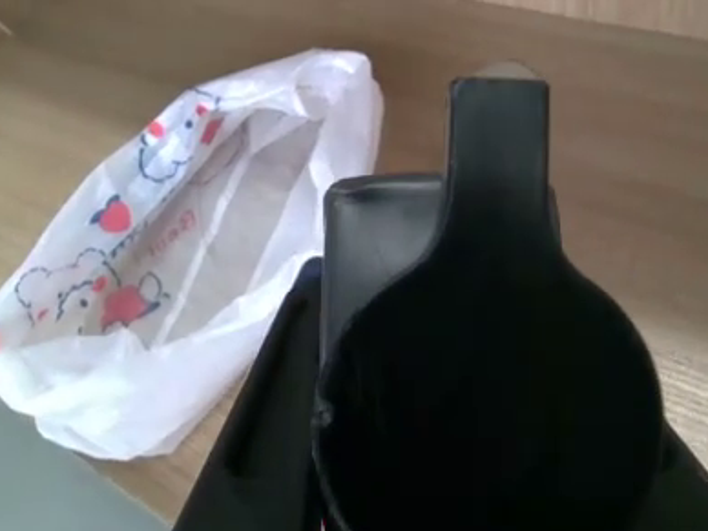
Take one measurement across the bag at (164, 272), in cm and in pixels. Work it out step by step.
Physical size ≈ 33.8 cm
Endpoints: (42, 434), (334, 51)
Size in pixels = √((334 - 42)² + (434 - 51)²) = 482 px
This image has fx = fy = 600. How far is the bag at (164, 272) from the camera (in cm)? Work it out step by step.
Distance from the camera = focal length · physical size / size in pixels = 600 · 33.8 / 482 = 42.1 cm
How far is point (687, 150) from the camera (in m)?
0.396
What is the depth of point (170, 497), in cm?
42.4
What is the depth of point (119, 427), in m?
0.401
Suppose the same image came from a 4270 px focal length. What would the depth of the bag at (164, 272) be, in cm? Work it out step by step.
Distance from the camera = focal length · physical size / size in pixels = 4270 · 33.8 / 482 = 299.4 cm
